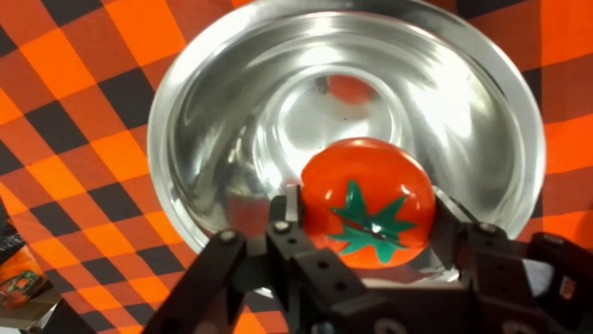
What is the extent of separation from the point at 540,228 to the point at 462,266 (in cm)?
19.0

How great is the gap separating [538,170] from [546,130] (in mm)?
80

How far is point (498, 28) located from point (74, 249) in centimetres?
43.5

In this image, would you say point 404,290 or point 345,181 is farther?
point 345,181

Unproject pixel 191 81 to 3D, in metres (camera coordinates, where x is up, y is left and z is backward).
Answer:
(0.042, 0.052, -0.167)

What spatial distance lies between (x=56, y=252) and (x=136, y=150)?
0.198 meters

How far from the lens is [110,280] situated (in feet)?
1.300

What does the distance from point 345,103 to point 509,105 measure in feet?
0.299

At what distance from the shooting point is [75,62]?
24.9 cm

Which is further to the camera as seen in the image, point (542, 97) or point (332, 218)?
point (542, 97)

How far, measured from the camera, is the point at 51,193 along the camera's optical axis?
0.328 metres

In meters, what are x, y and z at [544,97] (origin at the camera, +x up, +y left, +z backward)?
(0.044, -0.155, -0.214)

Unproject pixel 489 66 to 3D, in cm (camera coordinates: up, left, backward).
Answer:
(4.5, -8.6, -15.2)

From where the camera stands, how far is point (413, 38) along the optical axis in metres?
0.159

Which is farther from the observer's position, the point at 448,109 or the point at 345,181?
the point at 448,109

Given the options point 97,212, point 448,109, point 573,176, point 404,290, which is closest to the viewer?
point 404,290

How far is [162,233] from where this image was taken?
0.338 metres

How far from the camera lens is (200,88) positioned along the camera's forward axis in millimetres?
175

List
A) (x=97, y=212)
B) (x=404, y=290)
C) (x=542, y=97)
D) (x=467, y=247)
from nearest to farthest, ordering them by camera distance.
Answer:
(x=404, y=290) < (x=467, y=247) < (x=542, y=97) < (x=97, y=212)

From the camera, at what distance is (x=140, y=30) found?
0.231 meters

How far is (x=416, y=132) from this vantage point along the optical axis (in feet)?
0.703

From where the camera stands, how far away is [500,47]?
0.204 m

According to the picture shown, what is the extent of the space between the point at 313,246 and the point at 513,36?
0.181m
